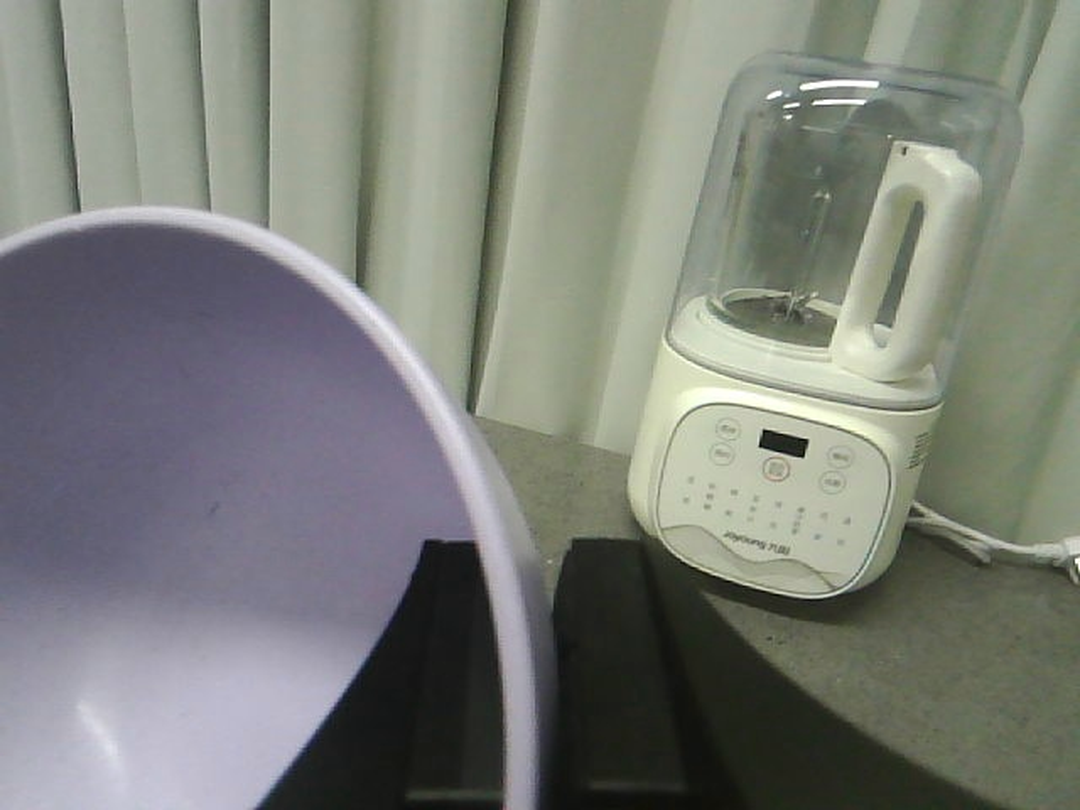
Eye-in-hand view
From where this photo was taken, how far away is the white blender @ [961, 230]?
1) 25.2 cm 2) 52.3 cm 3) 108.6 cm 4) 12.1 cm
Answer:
2) 52.3 cm
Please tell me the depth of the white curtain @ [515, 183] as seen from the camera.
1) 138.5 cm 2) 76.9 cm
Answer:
2) 76.9 cm
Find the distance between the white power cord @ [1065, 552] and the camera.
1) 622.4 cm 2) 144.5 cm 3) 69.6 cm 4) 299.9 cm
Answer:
3) 69.6 cm
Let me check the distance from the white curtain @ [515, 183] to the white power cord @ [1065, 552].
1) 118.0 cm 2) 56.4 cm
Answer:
2) 56.4 cm
